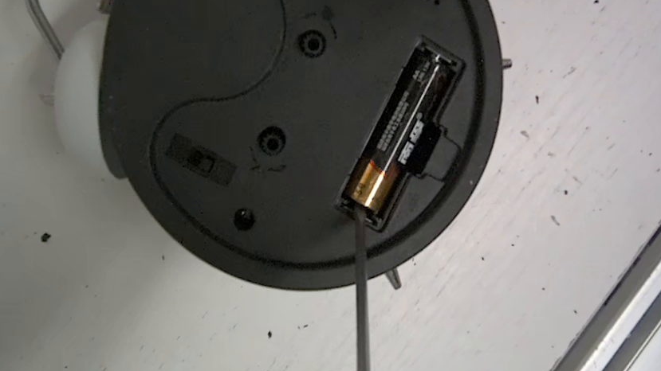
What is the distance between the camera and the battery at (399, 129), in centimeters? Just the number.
15.5
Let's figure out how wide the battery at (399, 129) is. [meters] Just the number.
0.018
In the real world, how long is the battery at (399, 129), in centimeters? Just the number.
5.1
